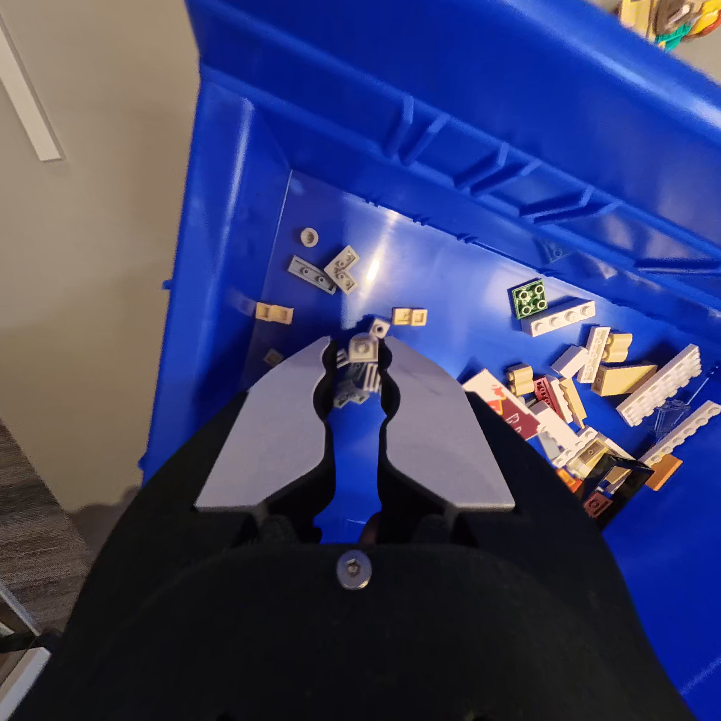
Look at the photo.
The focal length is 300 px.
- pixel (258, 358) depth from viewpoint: 15.8 cm.
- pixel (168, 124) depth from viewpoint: 12.2 cm.
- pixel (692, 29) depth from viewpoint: 11.6 cm.
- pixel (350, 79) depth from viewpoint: 6.2 cm.
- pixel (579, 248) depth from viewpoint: 10.3 cm.
